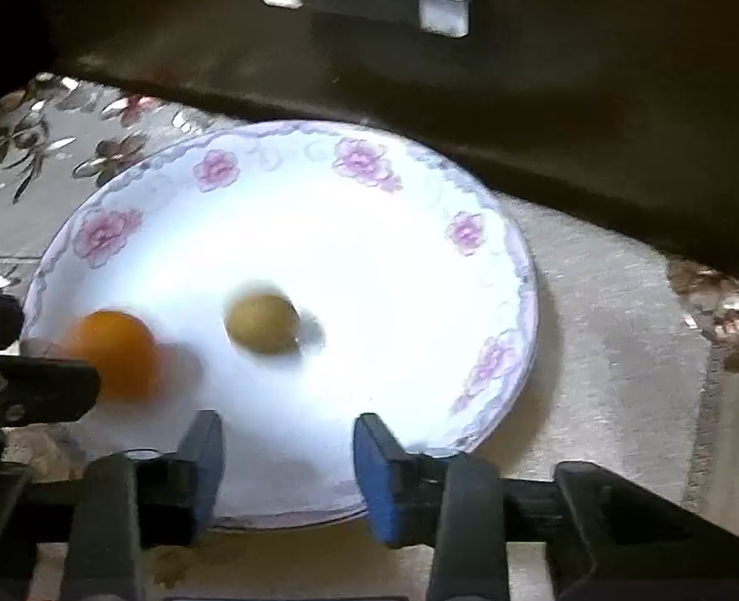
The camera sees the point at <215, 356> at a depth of 22.2 centimetres.
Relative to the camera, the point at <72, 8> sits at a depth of 30.8 centimetres.
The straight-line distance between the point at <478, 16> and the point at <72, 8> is 23.7 centimetres.
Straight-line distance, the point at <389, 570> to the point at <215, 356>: 9.8 centimetres.
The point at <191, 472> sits 10.0 centimetres from the camera.
